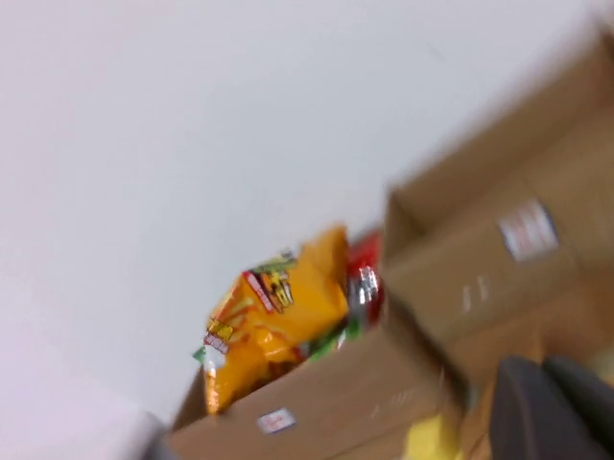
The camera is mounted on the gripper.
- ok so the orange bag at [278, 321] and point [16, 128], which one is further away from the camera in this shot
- Point [16, 128].
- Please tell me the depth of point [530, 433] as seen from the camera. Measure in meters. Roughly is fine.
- About 0.09 m.
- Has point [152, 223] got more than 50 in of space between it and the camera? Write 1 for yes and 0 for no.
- 0
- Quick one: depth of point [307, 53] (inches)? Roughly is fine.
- About 25 in.
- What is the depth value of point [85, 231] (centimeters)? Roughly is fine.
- About 84 cm.
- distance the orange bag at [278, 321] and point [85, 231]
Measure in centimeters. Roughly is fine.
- About 37 cm.
